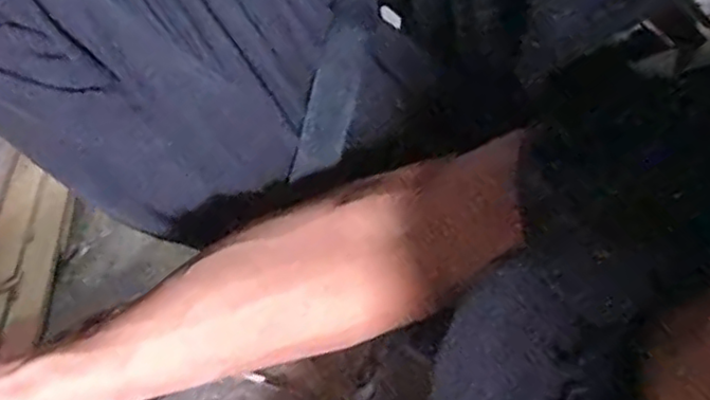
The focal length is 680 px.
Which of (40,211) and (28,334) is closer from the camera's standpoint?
(28,334)

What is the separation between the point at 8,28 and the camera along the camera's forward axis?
29.6 cm

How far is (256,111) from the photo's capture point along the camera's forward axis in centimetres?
35.7

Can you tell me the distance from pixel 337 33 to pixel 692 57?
199 millimetres

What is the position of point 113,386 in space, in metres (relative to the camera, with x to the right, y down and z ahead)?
(-0.128, 0.099, 0.343)

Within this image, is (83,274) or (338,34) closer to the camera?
(338,34)

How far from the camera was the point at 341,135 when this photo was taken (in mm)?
368

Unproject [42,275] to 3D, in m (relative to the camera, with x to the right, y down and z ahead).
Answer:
(-0.266, 0.064, 0.544)

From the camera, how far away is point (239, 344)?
1.087ft

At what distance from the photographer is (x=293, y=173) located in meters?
0.37

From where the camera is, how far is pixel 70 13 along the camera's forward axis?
0.30 m

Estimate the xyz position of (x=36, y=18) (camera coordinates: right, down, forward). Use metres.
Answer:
(-0.147, -0.085, 0.298)

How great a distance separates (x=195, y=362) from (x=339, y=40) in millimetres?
183

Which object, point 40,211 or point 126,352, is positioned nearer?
point 126,352

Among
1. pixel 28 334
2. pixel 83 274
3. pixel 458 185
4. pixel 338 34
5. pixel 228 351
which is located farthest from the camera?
pixel 83 274

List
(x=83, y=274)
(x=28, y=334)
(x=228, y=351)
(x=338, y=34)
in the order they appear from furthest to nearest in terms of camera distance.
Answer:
(x=83, y=274), (x=28, y=334), (x=338, y=34), (x=228, y=351)

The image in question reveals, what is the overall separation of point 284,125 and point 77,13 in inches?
4.66

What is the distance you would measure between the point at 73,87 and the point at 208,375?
0.538ft

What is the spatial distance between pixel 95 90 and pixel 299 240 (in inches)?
5.21

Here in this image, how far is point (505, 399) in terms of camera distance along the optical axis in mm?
197

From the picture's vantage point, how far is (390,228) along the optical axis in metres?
0.31

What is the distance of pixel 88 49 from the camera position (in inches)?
12.55

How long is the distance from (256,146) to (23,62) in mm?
127
